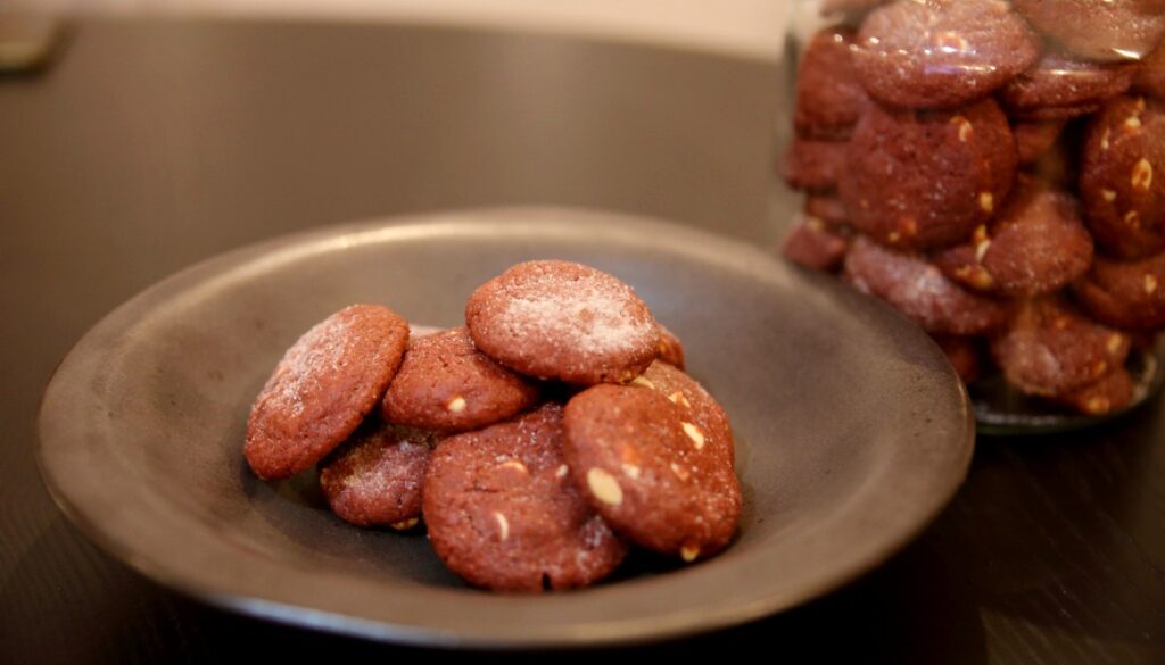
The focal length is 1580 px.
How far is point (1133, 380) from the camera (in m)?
0.52
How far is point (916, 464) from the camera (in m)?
0.40
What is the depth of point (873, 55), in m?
0.47
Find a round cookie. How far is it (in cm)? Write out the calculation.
Location: (514, 510)
Edge pixels: (441, 442), (597, 580)
Apparent size = √((597 - 441)² + (580 - 442)²) = 208 px
Actual size ≈ 5.2 cm
Depth = focal length × actual size / apparent size = 1580 × 5.2 / 208 = 39.5 cm
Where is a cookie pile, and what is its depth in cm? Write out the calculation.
Location: (510, 429)
Edge pixels: (257, 397), (733, 460)
Apparent size = √((733 - 257)² + (460 - 397)²) = 480 px
Actual size ≈ 12.5 cm
Depth = focal length × actual size / apparent size = 1580 × 12.5 / 480 = 41.1 cm
